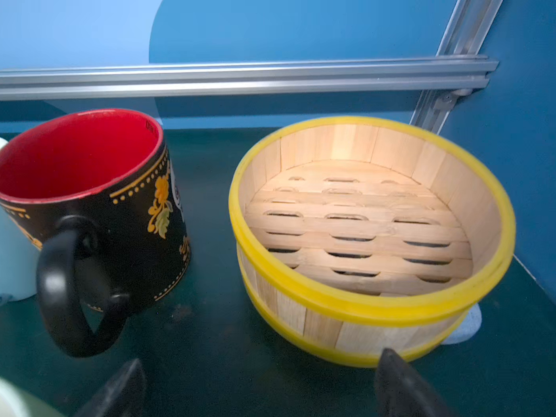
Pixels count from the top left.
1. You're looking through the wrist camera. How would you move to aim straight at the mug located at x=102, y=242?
left 86 millimeters and up 7 millimeters
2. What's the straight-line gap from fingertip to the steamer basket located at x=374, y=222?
159 millimeters
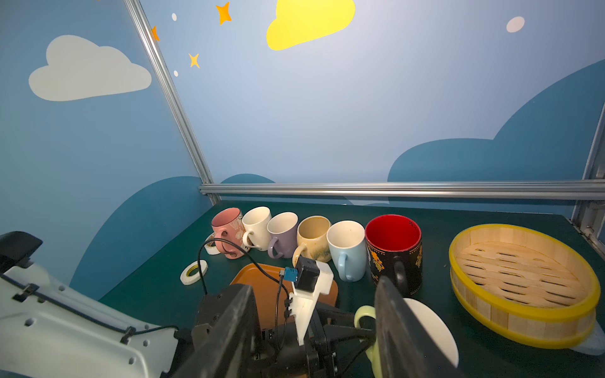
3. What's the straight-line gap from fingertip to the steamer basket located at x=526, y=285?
427 millimeters
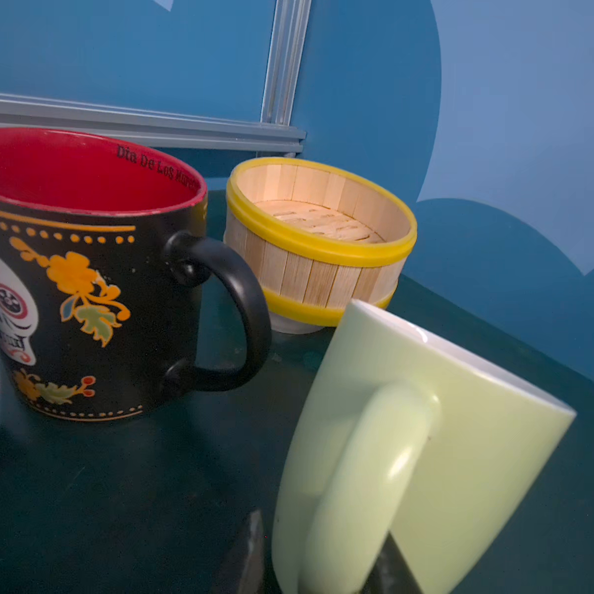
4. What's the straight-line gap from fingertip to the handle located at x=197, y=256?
92 millimeters
